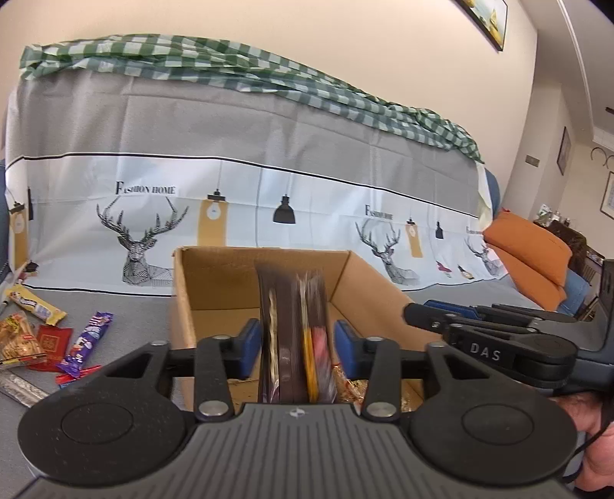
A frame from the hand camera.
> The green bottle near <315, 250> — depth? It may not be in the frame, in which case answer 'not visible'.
not visible
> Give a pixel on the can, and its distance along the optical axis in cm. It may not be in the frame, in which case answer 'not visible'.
not visible
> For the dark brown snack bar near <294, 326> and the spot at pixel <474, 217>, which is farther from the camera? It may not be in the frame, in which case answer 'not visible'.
The spot at pixel <474, 217>
